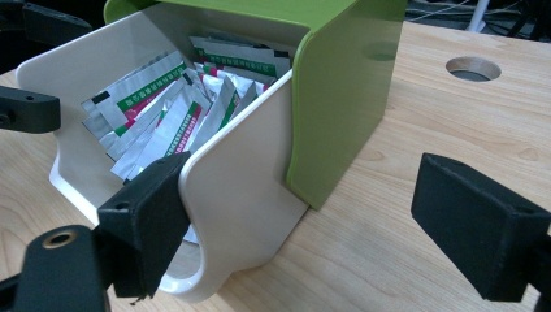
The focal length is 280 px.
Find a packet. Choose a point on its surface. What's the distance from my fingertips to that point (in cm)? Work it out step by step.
Where the fingertips would meet: at (297, 172), depth ≈ 11.2 cm
Packet: at (264, 61), depth ≈ 18.6 cm
Forward = object depth - fingertip depth = 18.6 - 11.2 = 7.4 cm
Right of the fingertips ≈ -1.6 cm
Down from the fingertips ≈ -6.8 cm
Distance = √(forward² + right² + down²) = √(7.4² + (-1.6)² + (-6.8)²) = 10.2 cm
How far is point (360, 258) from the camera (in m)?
0.174
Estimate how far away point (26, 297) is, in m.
0.045
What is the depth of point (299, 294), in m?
0.164
